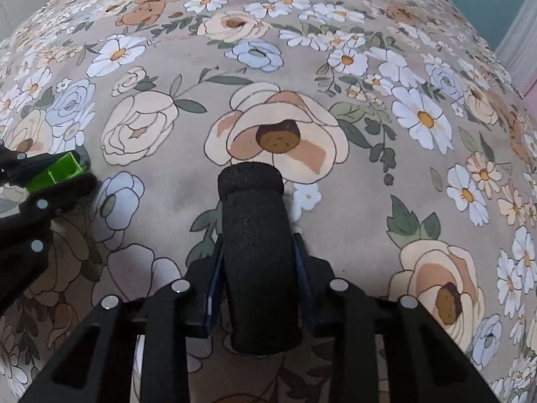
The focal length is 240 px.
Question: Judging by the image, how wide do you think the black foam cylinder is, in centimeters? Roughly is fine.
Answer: 3

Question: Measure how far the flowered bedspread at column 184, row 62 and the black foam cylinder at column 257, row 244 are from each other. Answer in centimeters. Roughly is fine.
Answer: 17

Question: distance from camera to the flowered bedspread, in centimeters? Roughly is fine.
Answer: 18

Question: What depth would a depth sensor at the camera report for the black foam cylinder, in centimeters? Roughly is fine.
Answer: 9

